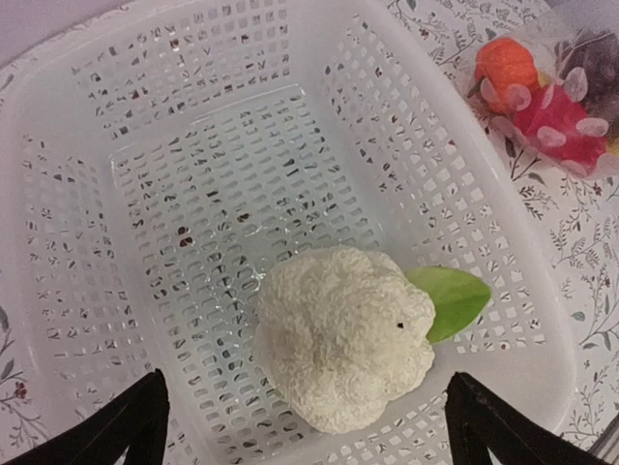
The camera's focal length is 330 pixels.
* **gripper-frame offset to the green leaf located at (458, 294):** 9.1 cm right / 2.7 cm down / 8.5 cm forward
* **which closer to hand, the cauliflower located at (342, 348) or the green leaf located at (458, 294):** cauliflower
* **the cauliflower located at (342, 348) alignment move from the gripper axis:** 1.7 cm right / 3.0 cm down
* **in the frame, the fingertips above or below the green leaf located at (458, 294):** below
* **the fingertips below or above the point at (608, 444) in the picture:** above
